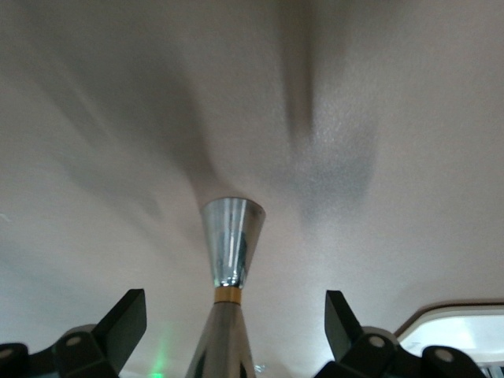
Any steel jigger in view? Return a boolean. True
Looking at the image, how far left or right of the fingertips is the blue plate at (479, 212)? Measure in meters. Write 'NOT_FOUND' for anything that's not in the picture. NOT_FOUND
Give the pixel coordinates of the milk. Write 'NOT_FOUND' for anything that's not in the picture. NOT_FOUND
